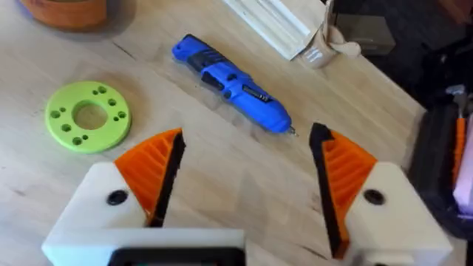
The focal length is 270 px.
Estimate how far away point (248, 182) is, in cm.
41.9
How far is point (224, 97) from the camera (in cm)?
44.6
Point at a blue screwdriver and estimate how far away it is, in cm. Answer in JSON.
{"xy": [230, 84], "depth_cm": 39.6}
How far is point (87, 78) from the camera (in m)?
0.366
